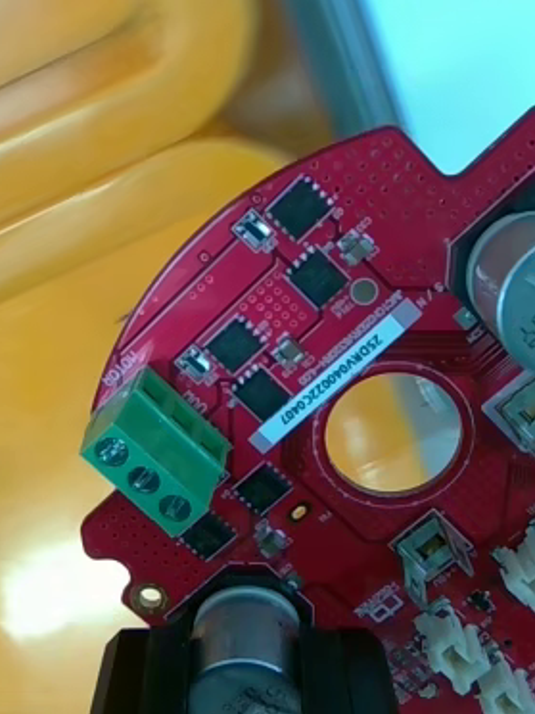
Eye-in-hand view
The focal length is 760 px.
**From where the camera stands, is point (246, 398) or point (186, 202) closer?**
Point (246, 398).

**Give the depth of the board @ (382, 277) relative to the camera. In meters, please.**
0.104m.

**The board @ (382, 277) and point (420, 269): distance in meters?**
0.005m.

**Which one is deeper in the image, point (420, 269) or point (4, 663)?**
Point (4, 663).

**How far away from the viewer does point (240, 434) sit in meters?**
0.109m.

